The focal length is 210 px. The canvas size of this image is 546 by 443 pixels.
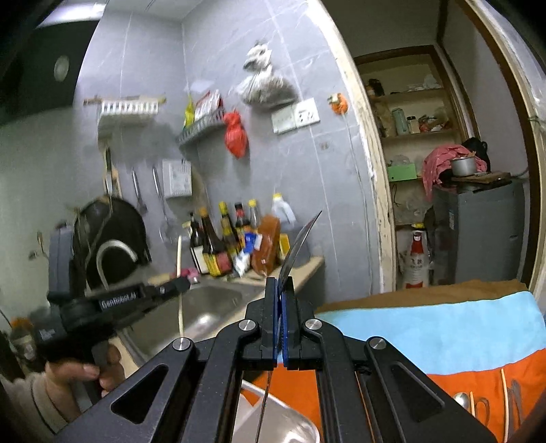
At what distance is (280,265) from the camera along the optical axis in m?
0.733

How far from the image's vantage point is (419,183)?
148.6cm

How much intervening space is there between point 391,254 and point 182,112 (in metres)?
1.101

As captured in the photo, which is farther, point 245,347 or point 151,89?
point 151,89

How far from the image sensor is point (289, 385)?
0.246 m

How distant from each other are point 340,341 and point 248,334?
0.112ft

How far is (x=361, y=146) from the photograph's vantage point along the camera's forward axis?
22.19 inches

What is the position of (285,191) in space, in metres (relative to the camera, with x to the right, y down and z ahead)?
(0.038, -0.137, 0.746)

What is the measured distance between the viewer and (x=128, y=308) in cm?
11.8

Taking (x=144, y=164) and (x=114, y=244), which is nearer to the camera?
(x=114, y=244)

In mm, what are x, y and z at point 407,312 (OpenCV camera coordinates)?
(244, 151, 307)

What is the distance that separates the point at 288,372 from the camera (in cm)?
27.0

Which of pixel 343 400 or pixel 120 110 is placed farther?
pixel 120 110

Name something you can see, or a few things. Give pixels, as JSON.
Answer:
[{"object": "metal spoon", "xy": [300, 244]}, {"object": "orange-and-blue cloth", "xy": [444, 327]}]

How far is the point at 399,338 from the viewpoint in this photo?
261 millimetres

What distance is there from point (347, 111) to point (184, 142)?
2.245ft

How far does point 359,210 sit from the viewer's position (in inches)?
24.71

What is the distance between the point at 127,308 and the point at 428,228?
5.577 ft
